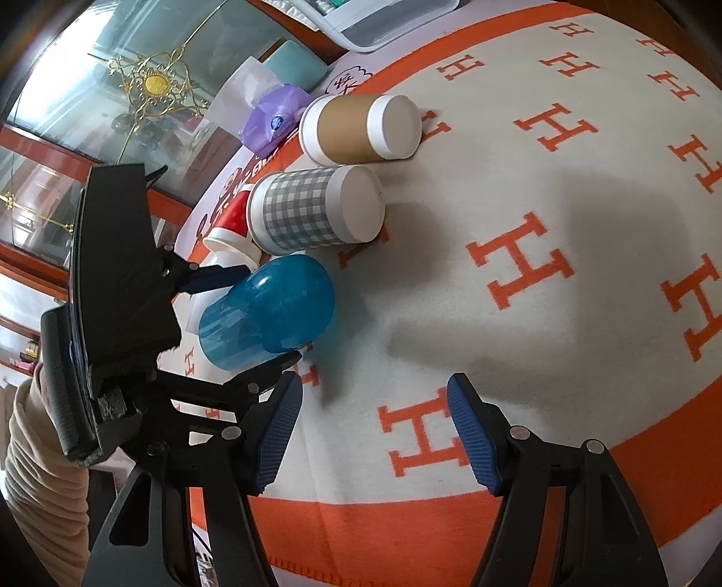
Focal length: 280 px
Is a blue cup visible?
Yes.
